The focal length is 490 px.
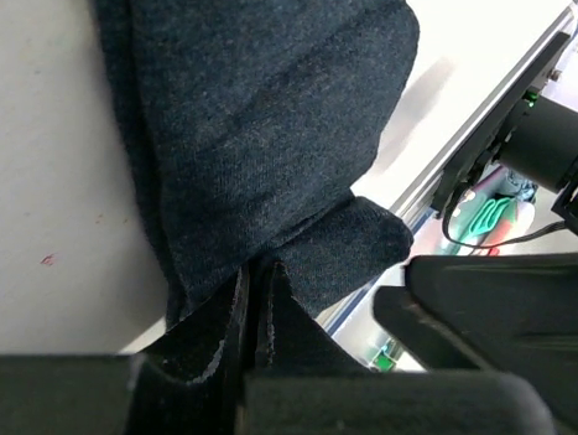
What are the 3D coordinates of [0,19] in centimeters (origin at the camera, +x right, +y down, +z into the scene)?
(-3.6, -2.5, 6.0)

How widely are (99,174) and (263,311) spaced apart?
0.140 ft

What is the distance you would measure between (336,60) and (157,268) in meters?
0.068

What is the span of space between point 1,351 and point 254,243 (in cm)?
6.3

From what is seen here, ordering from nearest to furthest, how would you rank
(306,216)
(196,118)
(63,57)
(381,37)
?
(63,57) < (196,118) < (381,37) < (306,216)

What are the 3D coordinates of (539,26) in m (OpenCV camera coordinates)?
(0.182, -0.139, 0.350)

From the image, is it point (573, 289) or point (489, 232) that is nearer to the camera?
point (573, 289)

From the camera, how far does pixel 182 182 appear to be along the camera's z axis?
0.104m

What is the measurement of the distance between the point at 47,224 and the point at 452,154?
1.003 feet

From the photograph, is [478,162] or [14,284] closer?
[14,284]

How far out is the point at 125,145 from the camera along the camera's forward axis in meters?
0.089

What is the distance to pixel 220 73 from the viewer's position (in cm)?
9.3

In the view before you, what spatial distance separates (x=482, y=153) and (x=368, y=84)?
27.1 cm

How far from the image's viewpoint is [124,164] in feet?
0.302

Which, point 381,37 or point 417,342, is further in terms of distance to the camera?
point 417,342

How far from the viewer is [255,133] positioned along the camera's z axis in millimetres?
110

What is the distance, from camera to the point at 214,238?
12.1 centimetres

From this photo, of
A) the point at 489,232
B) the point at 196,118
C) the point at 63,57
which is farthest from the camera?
the point at 489,232

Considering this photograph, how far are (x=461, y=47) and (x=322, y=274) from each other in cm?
13.7

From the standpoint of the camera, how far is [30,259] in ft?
0.282

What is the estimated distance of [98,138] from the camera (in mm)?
83

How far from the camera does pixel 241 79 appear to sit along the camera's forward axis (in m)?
0.099

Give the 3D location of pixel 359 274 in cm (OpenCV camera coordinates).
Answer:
(2.3, 1.9, 16.1)
